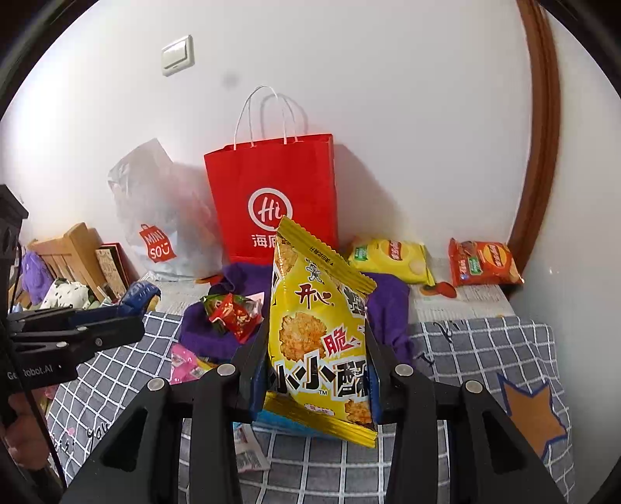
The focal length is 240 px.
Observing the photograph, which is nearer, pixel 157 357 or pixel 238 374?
pixel 238 374

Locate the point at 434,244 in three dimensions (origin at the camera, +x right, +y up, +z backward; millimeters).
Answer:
(279, 46, -517)

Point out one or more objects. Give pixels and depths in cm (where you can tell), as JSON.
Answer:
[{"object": "wooden rack", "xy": [74, 248]}, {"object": "yellow cracker packet", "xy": [318, 337], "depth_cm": 8.6}, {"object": "light switch", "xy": [177, 55]}]

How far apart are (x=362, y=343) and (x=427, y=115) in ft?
1.501

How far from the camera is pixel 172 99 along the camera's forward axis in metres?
0.373

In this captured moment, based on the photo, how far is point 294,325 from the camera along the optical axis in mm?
87

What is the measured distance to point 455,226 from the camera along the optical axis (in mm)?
484

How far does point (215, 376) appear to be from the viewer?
71mm

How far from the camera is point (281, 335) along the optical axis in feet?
0.287

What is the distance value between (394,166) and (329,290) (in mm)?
425

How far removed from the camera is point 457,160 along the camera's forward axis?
398 millimetres

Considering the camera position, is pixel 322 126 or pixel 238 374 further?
pixel 322 126

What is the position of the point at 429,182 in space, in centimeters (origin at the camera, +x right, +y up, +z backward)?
(23.5, 16.9, -44.0)

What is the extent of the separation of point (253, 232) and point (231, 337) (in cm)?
20.0

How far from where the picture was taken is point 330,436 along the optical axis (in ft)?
0.742

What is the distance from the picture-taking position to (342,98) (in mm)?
366

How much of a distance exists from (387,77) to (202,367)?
1.799ft

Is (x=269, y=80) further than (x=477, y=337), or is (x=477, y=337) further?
(x=269, y=80)
